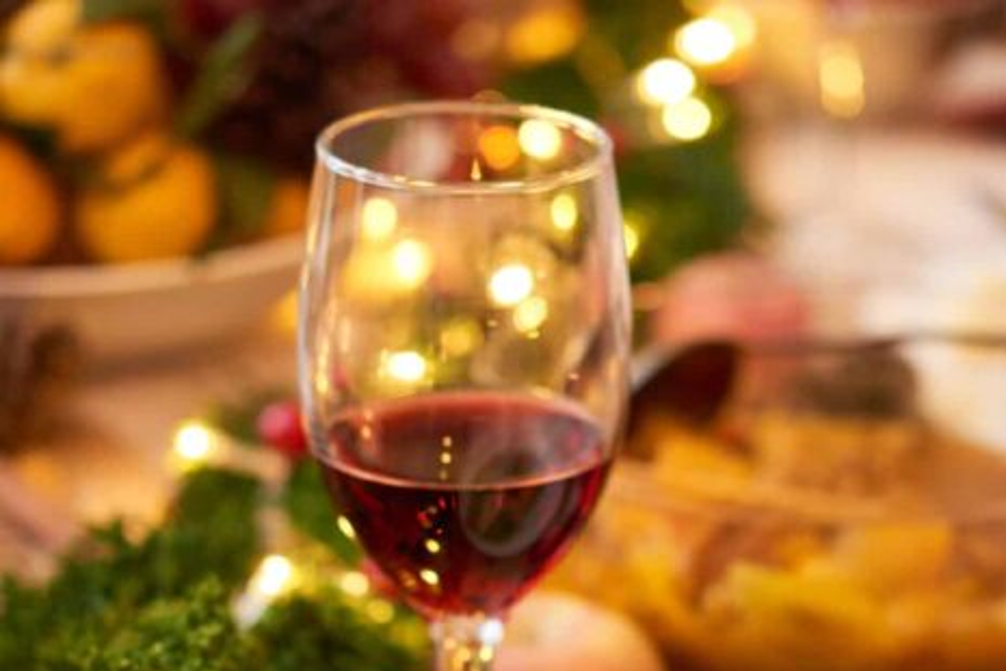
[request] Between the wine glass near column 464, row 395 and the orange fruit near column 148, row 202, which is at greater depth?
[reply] The orange fruit
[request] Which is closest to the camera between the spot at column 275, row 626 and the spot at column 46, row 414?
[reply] The spot at column 275, row 626
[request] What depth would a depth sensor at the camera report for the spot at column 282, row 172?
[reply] ~117.8 centimetres
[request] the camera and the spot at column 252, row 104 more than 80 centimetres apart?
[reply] Yes
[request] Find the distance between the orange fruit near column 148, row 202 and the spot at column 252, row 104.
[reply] ~5.8 centimetres
